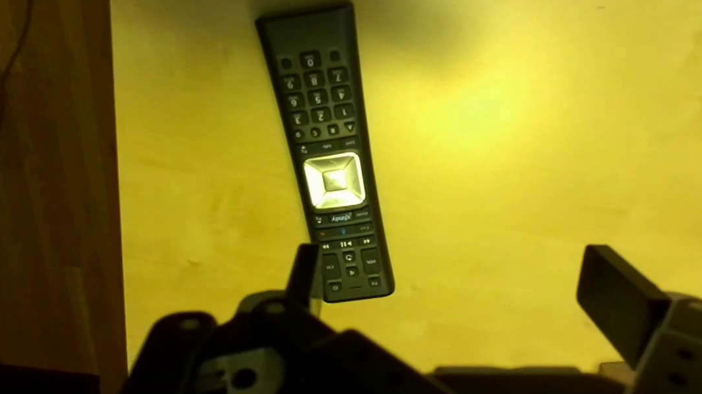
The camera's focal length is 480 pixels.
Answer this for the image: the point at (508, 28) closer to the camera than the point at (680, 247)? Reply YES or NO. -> YES.
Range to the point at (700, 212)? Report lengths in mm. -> 320 mm.
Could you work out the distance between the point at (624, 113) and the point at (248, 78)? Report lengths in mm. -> 227 mm.
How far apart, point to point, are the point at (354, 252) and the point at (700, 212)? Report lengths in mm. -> 233 mm.
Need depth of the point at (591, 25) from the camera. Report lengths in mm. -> 269 mm.
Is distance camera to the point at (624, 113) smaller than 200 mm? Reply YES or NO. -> NO.
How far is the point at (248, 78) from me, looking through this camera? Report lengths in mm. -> 287 mm.
